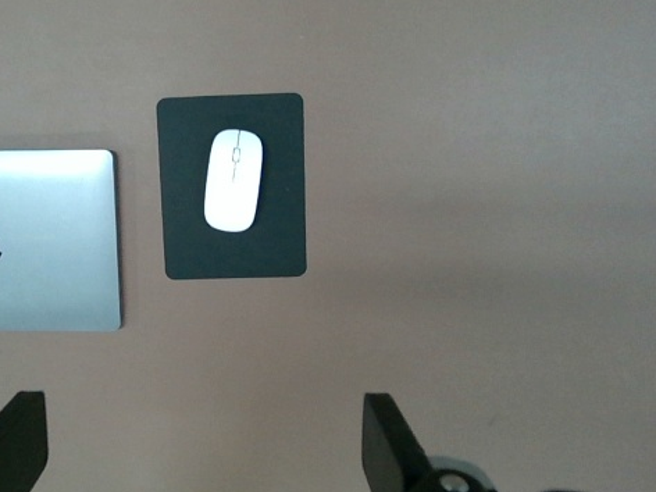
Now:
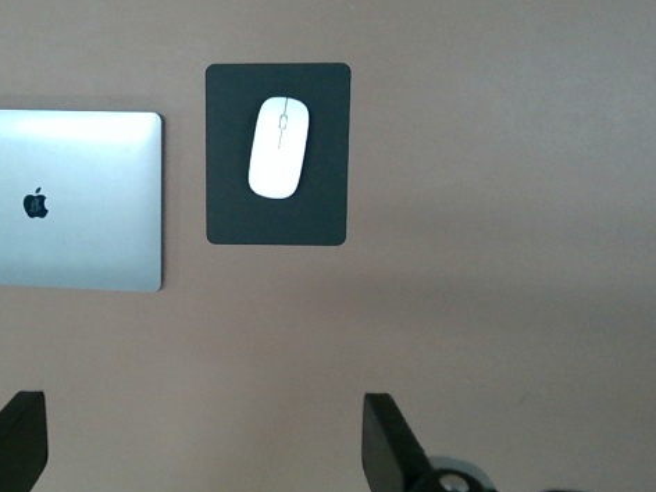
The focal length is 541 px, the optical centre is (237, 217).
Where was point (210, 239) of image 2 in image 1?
[169, 275]
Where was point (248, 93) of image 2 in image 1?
[199, 127]
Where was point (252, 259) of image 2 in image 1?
[213, 293]
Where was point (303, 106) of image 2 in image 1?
[256, 138]
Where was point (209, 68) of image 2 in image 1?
[159, 103]
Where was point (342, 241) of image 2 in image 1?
[303, 271]
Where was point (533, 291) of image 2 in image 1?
[496, 313]
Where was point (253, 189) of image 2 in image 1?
[210, 223]
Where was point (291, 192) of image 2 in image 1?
[248, 225]
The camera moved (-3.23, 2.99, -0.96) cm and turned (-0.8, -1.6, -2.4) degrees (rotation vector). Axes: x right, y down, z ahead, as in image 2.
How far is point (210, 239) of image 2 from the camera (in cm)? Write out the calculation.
In image 1: (169, 275)
Lens distortion: small
Without the rotation = (169, 275) rotated by (0.8, 1.6, 2.4) degrees = (182, 265)
Parallax in x = 182 - 210 = -28 px
Pixels from centre = 182 - 237 = -55 px
Depth = (focal length × move right - pixels from centre × move ahead) / parallax = (541 × (-3.23) - (-55) × (-0.96)) / (-28) = (-1747.43 - 52.8) / (-28) = -1800.23 / (-28) = 64.3 cm
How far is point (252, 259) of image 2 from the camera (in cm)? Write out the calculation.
In image 1: (213, 293)
Lens distortion: small
Without the rotation = (213, 293) rotated by (0.8, 1.6, 2.4) degrees = (225, 284)
Parallax in x = 225 - 252 = -27 px
Pixels from centre = 225 - 237 = -12 px
Depth = (focal length × move right - pixels from centre × move ahead) / parallax = (541 × (-3.23) - (-12) × (-0.96)) / (-27) = (-1747.43 - 11.52) / (-27) = -1758.95 / (-27) = 65.1 cm
